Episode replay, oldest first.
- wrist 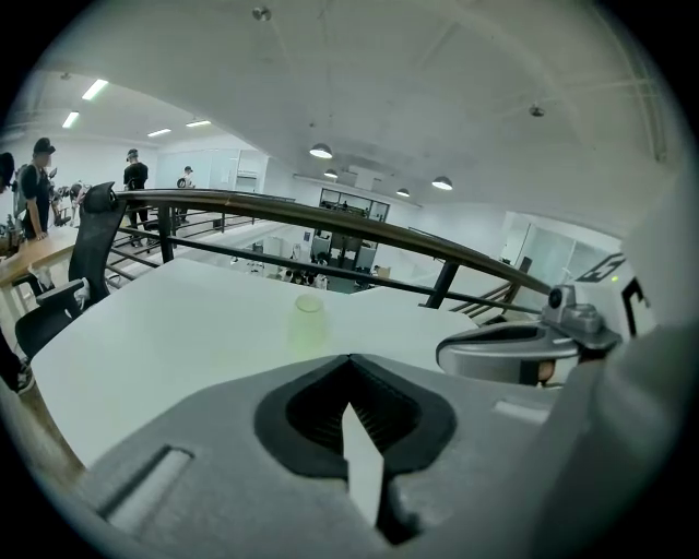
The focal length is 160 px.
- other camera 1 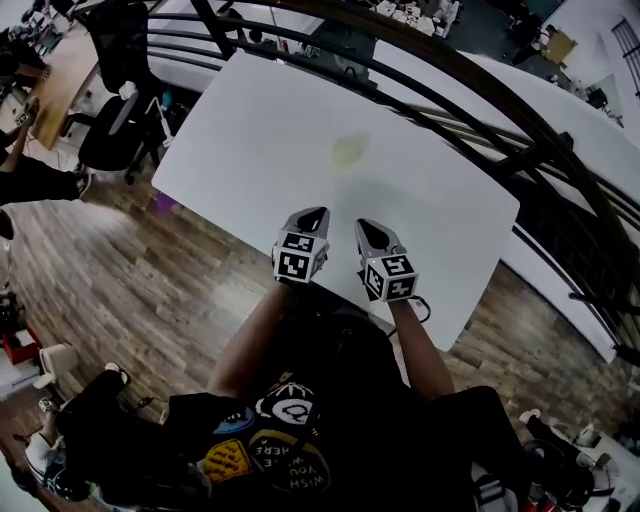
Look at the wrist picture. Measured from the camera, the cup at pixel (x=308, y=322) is 0.294m away.
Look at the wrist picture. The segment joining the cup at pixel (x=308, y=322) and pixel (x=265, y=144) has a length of 4.814m.
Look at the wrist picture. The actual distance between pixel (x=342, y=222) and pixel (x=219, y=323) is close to 0.480m.
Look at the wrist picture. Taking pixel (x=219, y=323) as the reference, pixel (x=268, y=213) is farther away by 0.250m.
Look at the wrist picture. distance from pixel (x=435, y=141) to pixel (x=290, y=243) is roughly 6.487m
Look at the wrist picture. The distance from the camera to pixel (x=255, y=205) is 0.533m.
